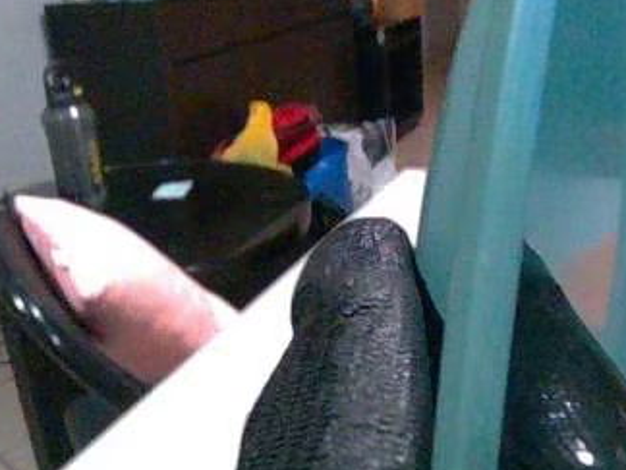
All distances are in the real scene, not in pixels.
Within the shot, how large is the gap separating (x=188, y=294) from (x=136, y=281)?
0.070 meters

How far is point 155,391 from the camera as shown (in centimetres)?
51.5

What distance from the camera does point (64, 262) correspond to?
84.2cm

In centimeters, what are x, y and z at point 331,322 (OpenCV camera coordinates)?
(0.2, 0.8, 7.2)

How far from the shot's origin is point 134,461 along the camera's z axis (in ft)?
1.470

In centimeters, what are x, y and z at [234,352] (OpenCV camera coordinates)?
(-5.3, 8.1, 55.1)

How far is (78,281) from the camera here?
82.2 centimetres

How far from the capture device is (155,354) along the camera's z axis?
0.859 m

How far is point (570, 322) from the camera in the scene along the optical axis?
0.226 ft

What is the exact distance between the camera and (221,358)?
547 millimetres

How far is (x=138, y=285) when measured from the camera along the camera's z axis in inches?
33.70

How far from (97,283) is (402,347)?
794 mm

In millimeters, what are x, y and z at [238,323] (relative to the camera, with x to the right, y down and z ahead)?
(-54, 66, 591)

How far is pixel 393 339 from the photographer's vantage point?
6.8 cm
